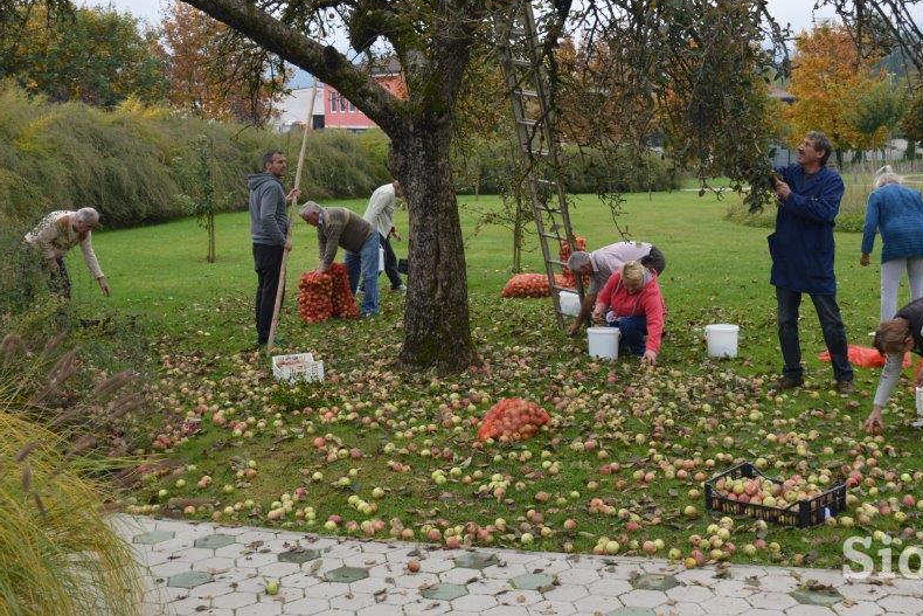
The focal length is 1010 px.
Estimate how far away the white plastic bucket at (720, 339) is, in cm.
900.8
